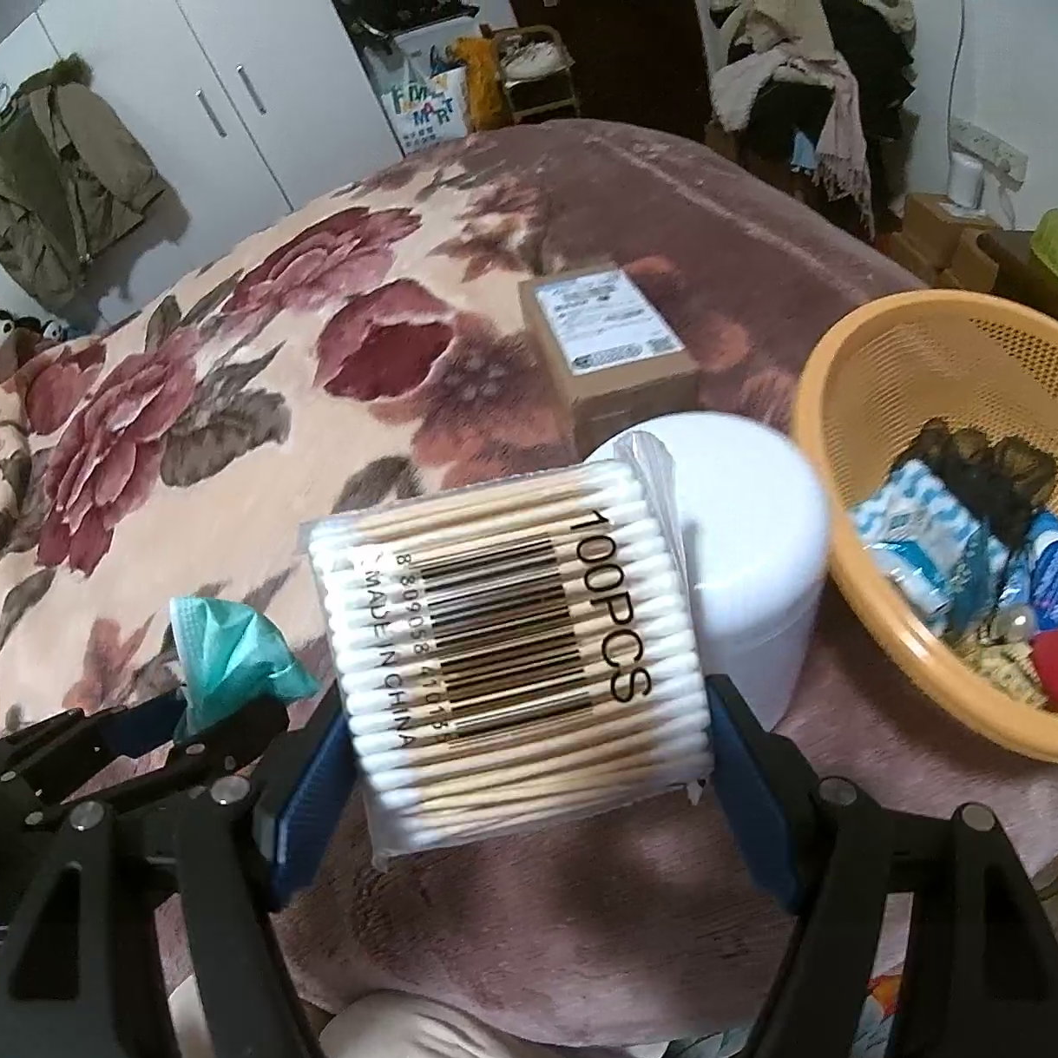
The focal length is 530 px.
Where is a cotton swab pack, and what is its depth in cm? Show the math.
Location: (512, 628)
Edges: (341, 687), (688, 611)
Apparent size = √((688 - 341)² + (687 - 611)²) = 355 px
True size ≈ 6.9 cm
Distance = focal length × true size / apparent size = 530 × 6.9 / 355 = 10.3 cm
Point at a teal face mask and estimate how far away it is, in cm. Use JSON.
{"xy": [237, 660], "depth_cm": 16.3}
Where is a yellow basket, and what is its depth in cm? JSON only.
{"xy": [844, 417], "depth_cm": 24.7}
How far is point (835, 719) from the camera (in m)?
0.236
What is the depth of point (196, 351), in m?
0.722
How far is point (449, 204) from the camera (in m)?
0.699
